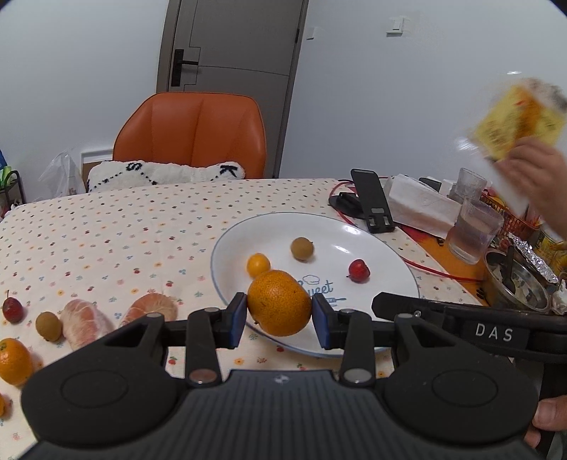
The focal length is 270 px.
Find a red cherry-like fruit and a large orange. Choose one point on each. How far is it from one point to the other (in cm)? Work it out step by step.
Red cherry-like fruit: pixel (359, 272), depth ≈ 27.6 cm
Large orange: pixel (278, 302), depth ≈ 14.3 cm
Gap in the image plane ≈ 8.5 cm
Depth gap = 27.6 - 14.3 = 13.3 cm
Straight-line distance = √(gap in the image plane² + depth gap²) = √(8.5² + 13.3²) = 15.8 cm
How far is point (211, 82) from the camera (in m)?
1.37
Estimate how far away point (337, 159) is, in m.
1.31
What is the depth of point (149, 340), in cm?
7.6
